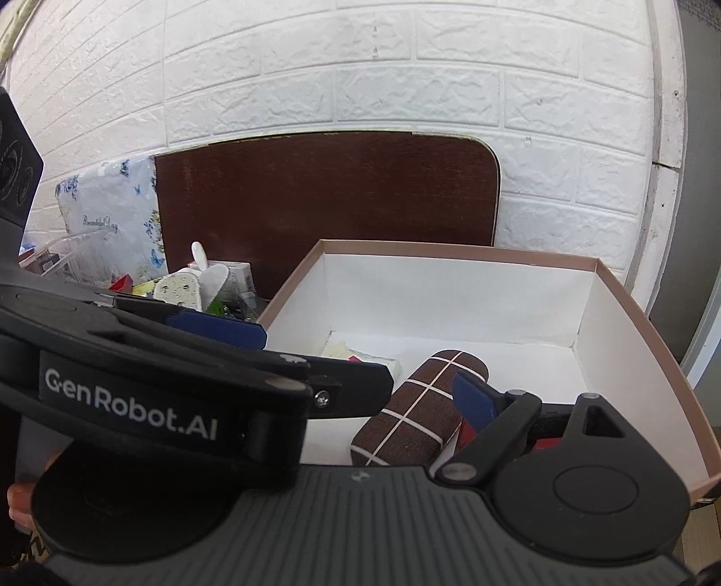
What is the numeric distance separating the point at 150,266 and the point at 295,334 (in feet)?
1.342

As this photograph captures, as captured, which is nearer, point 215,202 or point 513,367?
point 513,367

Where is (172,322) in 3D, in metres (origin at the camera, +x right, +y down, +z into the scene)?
(-0.094, 0.013, 0.147)

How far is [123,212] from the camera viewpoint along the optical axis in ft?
1.600

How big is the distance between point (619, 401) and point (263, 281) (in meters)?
0.442

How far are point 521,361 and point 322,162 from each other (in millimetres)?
308

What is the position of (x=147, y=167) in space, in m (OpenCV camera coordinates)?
(-0.345, -0.204, 0.428)

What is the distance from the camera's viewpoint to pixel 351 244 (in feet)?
1.084

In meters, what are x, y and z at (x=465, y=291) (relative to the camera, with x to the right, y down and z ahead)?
(0.105, -0.004, 0.335)

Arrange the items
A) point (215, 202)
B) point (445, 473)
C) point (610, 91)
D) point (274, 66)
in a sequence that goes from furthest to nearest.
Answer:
point (215, 202) > point (274, 66) > point (610, 91) > point (445, 473)

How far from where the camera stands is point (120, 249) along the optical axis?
1.751 ft

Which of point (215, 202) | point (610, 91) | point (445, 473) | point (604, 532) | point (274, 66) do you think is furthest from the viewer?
point (215, 202)

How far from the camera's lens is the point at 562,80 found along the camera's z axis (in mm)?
263

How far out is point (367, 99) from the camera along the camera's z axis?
0.339 m

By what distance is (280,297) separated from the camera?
255 mm

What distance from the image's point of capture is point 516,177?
1.096 ft

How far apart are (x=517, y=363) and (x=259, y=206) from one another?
0.357 metres

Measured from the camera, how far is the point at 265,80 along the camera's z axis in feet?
1.163

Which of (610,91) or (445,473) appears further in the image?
(610,91)

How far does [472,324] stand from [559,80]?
0.297 metres

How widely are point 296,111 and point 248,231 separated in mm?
168

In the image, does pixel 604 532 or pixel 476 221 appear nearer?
pixel 604 532

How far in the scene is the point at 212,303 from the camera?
0.375 meters
